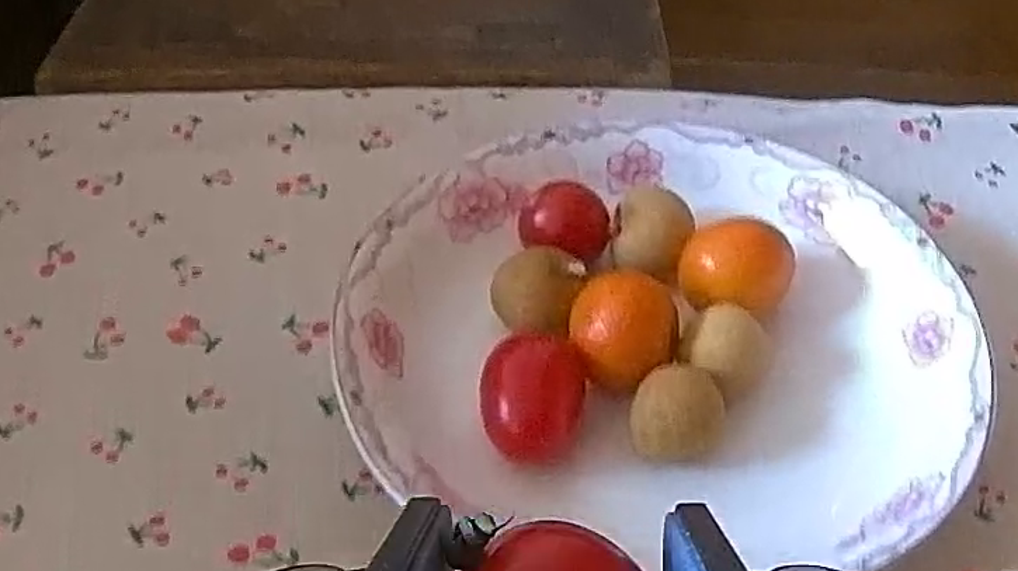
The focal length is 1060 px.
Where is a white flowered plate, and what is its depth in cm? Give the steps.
Position in the image: (857, 442)
Opposite edges: (350, 262), (988, 423)
Apparent span = √((988 − 350)² + (423 − 262)²) = 658 px
True span ≈ 18.7 cm
Distance from the camera = focal length × true span ÷ apparent span = 1060 × 18.7 ÷ 658 = 30.1 cm
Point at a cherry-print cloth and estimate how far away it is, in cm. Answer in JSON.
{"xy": [54, 366], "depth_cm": 30.7}
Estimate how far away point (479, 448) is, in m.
0.289
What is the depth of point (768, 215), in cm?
35.2
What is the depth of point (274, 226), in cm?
36.3
